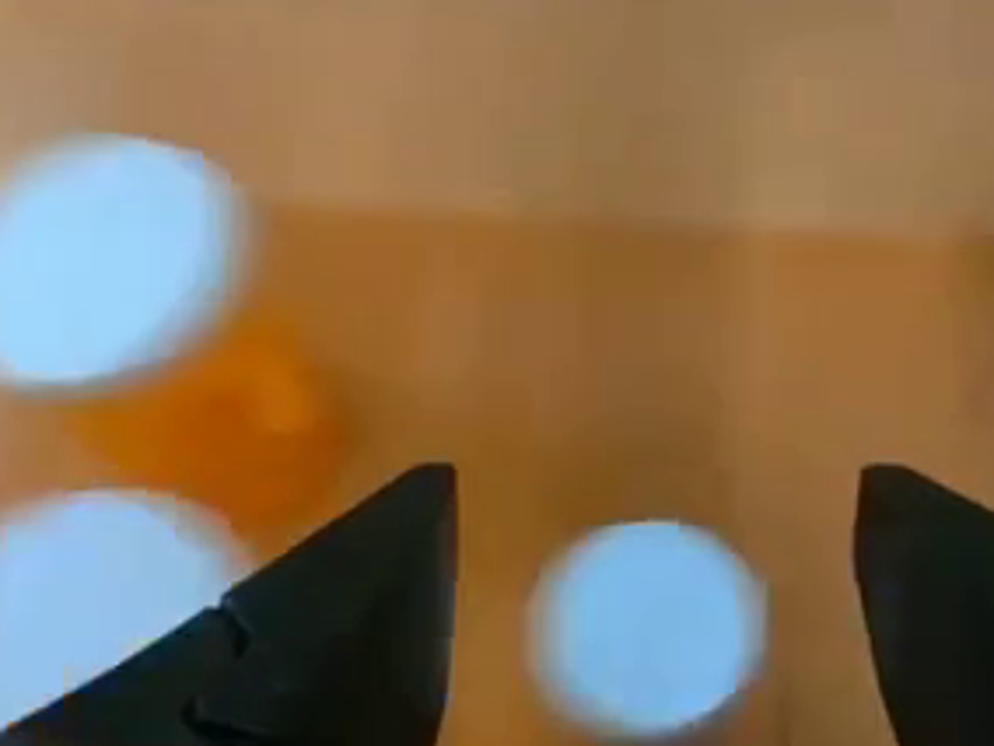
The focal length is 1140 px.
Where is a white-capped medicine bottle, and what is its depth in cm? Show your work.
Position in the image: (649, 628)
Edges: (536, 645), (765, 619)
Apparent size = sqrt((765 - 536)^2 + (645 - 619)^2) = 230 px
Real size: about 2.8 cm
Depth = focal length * real size / apparent size = 1140 * 2.8 / 230 = 13.9 cm
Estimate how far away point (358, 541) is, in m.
0.086
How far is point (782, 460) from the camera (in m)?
0.224
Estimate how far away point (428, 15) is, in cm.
30.2
